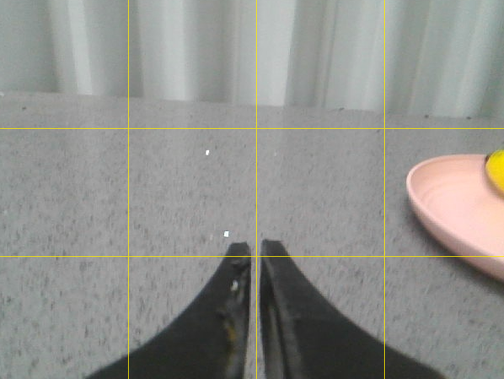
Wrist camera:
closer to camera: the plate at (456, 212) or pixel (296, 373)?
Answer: pixel (296, 373)
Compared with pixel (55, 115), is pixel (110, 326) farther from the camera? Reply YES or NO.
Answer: NO
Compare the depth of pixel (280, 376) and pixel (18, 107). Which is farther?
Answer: pixel (18, 107)
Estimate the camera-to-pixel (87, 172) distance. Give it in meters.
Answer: about 0.393 m
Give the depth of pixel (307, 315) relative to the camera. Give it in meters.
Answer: about 0.075 m
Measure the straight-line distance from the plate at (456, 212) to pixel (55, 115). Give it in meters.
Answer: about 0.484 m
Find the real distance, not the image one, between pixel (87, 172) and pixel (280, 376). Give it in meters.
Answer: about 0.362 m
